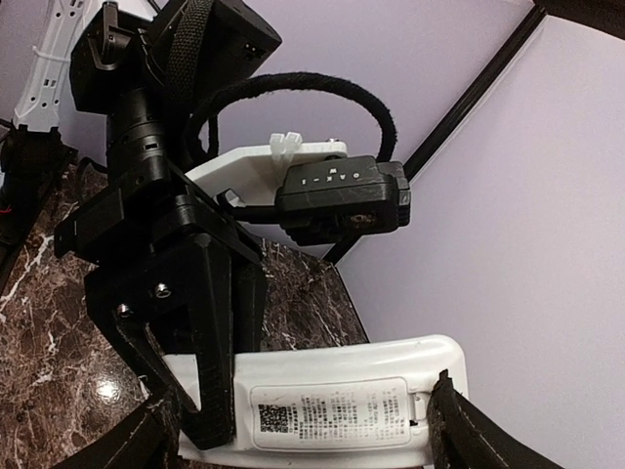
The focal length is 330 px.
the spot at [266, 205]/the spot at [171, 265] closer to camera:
The spot at [171, 265].
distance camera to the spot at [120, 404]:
31.5 cm.
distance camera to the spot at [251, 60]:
15.2 cm.
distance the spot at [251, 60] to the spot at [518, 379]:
62.2 cm.
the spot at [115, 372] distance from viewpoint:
34.1 cm.
